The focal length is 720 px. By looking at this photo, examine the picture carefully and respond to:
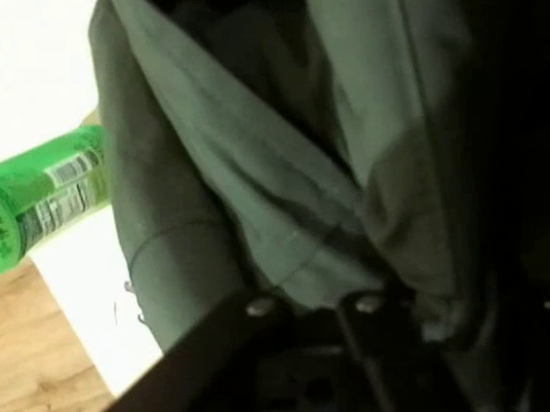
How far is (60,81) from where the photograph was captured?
578 millimetres

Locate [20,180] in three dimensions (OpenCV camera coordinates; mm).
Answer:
(-168, -17, 486)

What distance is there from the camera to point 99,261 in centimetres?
63.4

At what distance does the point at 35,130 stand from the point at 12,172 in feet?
0.413

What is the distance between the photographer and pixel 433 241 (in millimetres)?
134

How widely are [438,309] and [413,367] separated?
28 mm

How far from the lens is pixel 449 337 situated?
0.116 m

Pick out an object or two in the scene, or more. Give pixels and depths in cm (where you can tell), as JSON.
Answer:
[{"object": "white sheet", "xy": [13, 55], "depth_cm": 58.6}, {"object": "green bottle", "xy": [13, 201], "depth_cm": 47.1}, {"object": "cloth", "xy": [394, 6]}]

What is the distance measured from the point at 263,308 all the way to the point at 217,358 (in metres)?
0.015

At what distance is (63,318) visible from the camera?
1.313m

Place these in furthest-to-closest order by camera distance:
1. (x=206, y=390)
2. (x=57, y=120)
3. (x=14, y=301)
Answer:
(x=14, y=301), (x=57, y=120), (x=206, y=390)

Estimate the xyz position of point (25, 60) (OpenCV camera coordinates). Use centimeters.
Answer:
(-19.8, -11.6, 58.4)

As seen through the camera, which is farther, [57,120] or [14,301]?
[14,301]

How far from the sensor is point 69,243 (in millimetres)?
639

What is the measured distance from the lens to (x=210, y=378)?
0.342ft

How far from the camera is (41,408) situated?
1.423 meters

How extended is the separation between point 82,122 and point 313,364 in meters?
0.507
